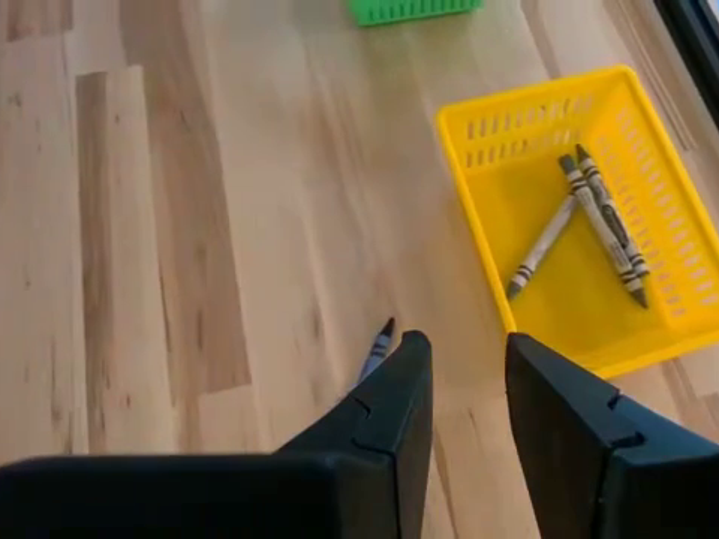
Q: From which side of the photo should a sideways-moving cover start so that the grey-blue crayon @ (379,343) stays visible longer than the grey crayon @ (632,282), left or right?
A: right
Q: Asked to hand over the left-hand one of the two as seen in the picture, which would you give, the grey-blue crayon @ (379,343) or the grey crayon @ (632,282)?
A: the grey-blue crayon
